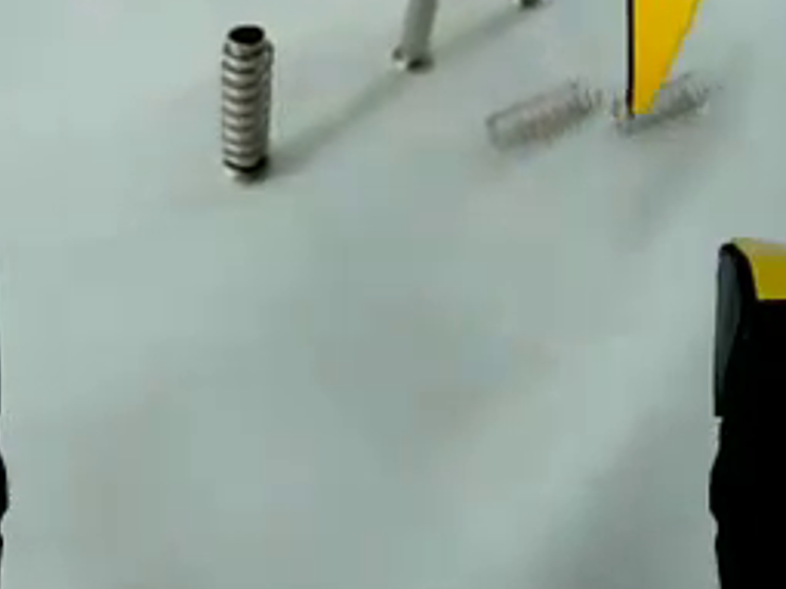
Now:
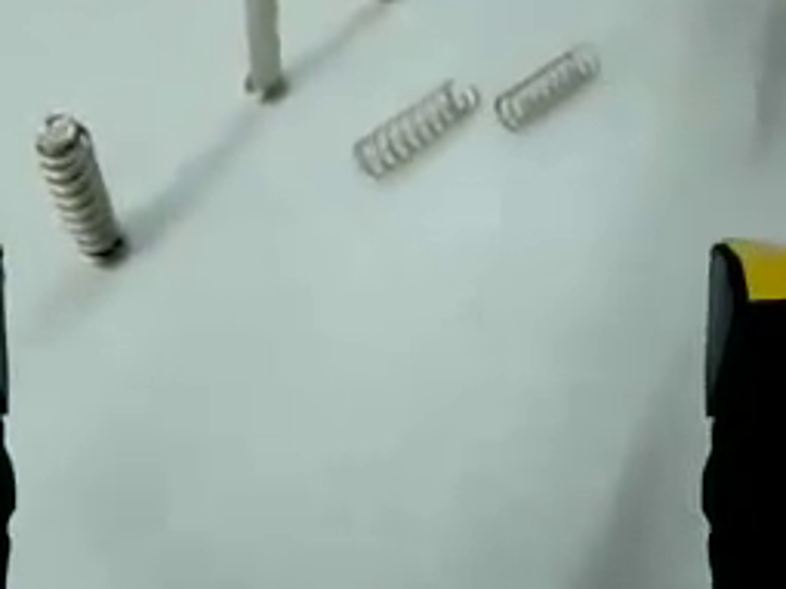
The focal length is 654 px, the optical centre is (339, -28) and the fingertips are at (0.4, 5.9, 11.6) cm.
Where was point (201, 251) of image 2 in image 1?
[336, 185]
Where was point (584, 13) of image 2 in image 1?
[701, 49]
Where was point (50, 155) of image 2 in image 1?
[235, 58]
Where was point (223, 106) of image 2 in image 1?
[370, 68]
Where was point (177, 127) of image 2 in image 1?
[324, 80]
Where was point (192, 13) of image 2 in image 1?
out of view
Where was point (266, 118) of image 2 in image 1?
[408, 85]
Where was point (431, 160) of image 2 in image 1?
[551, 147]
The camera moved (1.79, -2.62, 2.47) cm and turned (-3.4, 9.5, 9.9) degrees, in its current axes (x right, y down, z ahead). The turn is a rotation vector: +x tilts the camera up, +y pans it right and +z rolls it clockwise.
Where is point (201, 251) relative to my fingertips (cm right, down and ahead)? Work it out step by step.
Same point in image 1: (336, 185)
Lens distortion: too large to triangulate
Depth by eye ≈ 18.8 cm
Right of the camera ≈ -4.3 cm
Down from the camera ≈ 8.7 cm
From the fingertips = (right, down, depth) - fingertips = (-4.3, 8.7, 18.8) - (0.4, 5.9, 11.6) = (-4.7, 2.8, 7.2) cm
Between the fingers? no
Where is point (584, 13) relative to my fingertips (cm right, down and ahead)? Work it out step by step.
Same point in image 1: (701, 49)
Lens distortion: significant, but it mostly cancels in the depth
Without the rotation = (701, 49) rotated by (3.4, -9.5, -9.9) degrees = (574, -44)
Shift in y = -44 - 13 = -57 px
Pixels from centre = -44 - (-28) = -16 px
Depth = (focal length · move down - pixels from centre · move ahead) / shift = (654 · (-2.62) - (-16) · 2.47) / (-57) = (-1713.48 - (-39.52)) / (-57) = -1673.96 / (-57) = 29.4 cm
Right of the camera ≈ 11.6 cm
Down from the camera ≈ 1.9 cm
From the fingertips = (right, down, depth) - fingertips = (11.6, 1.9, 29.4) - (0.4, 5.9, 11.6) = (11.2, -4.0, 17.8) cm
Between the fingers? no
